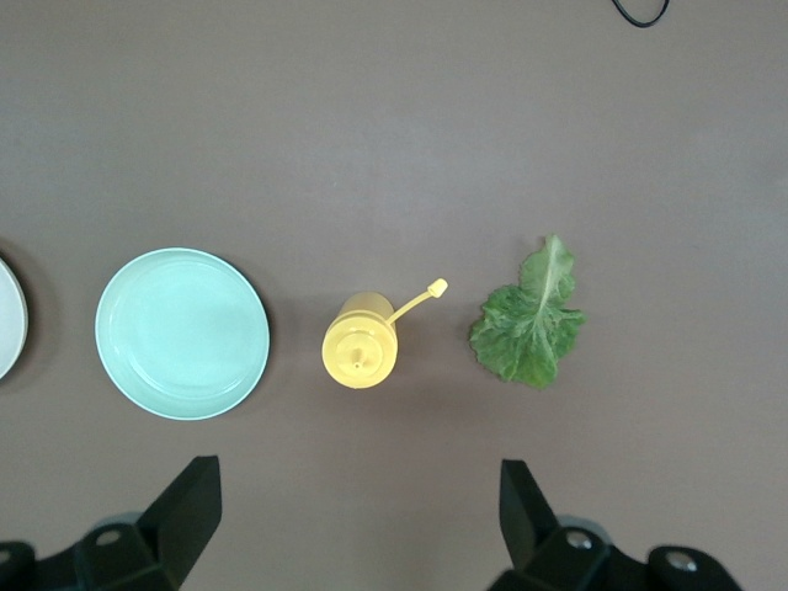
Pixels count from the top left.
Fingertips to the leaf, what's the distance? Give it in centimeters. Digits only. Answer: 40.5
